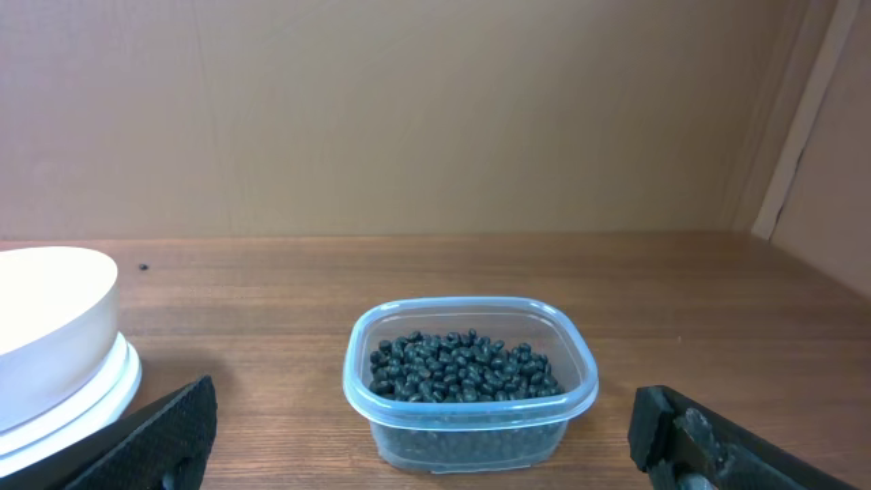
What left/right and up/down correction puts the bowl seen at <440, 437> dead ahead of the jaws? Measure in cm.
0.5 right and 13.7 down
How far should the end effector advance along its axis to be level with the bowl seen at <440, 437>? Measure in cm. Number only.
11.4
